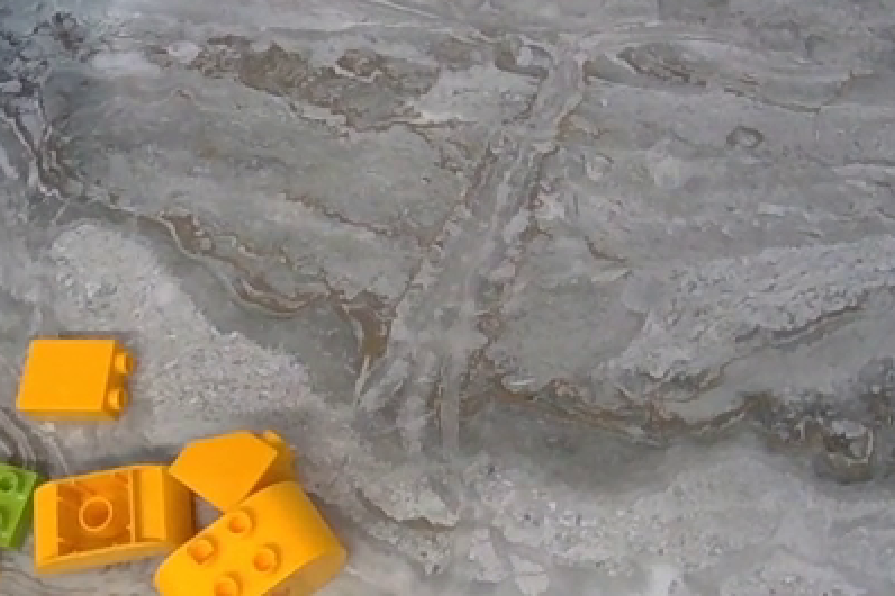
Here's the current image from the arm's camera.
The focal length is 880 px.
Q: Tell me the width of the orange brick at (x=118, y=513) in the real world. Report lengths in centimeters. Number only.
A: 3.6
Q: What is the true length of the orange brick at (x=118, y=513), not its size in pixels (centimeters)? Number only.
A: 5.9
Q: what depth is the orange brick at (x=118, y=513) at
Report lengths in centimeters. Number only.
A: 33.3
